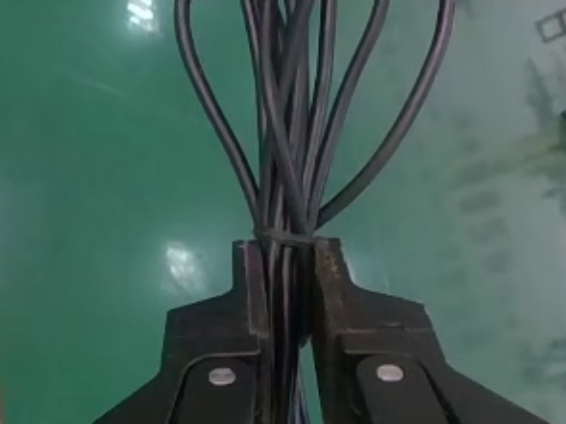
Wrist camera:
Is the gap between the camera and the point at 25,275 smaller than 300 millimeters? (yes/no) no
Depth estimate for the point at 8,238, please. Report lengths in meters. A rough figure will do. About 0.71 meters from the camera.
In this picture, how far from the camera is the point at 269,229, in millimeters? Roughly 149 millimeters from the viewpoint.
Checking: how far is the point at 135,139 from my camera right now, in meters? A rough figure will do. Estimated at 0.91 meters.
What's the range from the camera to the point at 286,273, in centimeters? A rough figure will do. Close to 15 centimeters.
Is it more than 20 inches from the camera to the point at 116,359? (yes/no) yes
